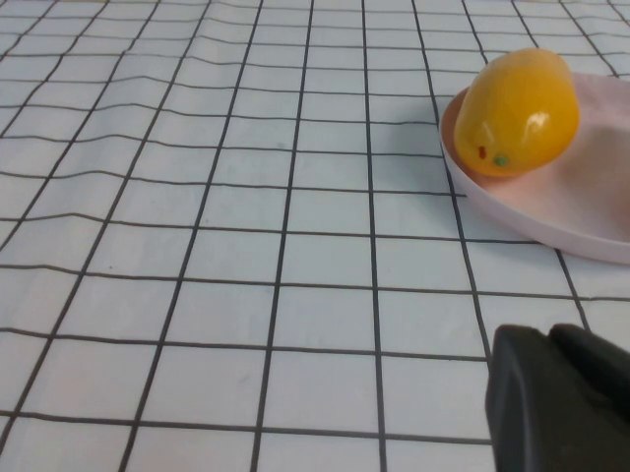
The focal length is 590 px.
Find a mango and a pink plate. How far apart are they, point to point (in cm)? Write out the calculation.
Mango: pixel (517, 122), depth ≈ 30.2 cm
Pink plate: pixel (569, 204), depth ≈ 32.8 cm
Offset in the image plane ≈ 5.5 cm
Depth offset = 32.8 − 30.2 = 2.6 cm
Distance = √(offset in the image plane² + depth offset²) = √(5.5² + 2.6²) = 6.1 cm
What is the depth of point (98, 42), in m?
0.48
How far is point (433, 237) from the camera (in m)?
0.31
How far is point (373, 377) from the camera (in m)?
0.25
